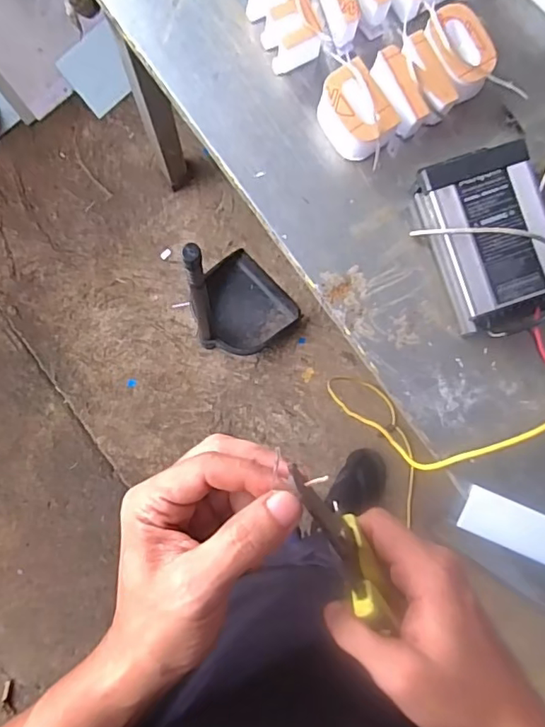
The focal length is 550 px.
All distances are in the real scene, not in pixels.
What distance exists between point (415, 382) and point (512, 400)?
0.109 metres

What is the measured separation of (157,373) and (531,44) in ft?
3.258

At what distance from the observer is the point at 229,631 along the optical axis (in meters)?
0.375

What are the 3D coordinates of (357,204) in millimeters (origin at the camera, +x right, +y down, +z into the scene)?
(94, -177, 627)

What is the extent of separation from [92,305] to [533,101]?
1.039 metres

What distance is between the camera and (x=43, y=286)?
1.367 m

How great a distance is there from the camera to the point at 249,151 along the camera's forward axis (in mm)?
633

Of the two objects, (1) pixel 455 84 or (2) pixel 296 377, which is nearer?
(1) pixel 455 84

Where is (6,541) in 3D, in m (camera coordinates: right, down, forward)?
(-0.674, 0.451, 1.343)

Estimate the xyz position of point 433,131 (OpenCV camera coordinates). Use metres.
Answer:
(0.187, -0.270, 0.664)

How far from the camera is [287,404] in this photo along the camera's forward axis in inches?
53.68

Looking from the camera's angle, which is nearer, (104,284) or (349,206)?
(349,206)

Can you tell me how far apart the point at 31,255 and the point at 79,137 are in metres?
0.329

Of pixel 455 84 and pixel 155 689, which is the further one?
pixel 455 84

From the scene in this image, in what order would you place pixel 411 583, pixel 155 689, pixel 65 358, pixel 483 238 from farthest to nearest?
pixel 65 358 > pixel 483 238 > pixel 411 583 > pixel 155 689

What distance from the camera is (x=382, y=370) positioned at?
61.7cm

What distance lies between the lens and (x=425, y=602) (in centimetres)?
28.2

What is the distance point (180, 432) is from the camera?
1.373m

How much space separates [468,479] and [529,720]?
14.02 inches

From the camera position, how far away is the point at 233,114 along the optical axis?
0.636 metres

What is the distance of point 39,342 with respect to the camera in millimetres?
1351

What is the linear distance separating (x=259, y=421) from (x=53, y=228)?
72.0 centimetres

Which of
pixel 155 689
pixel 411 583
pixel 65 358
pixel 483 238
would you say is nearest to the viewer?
pixel 155 689
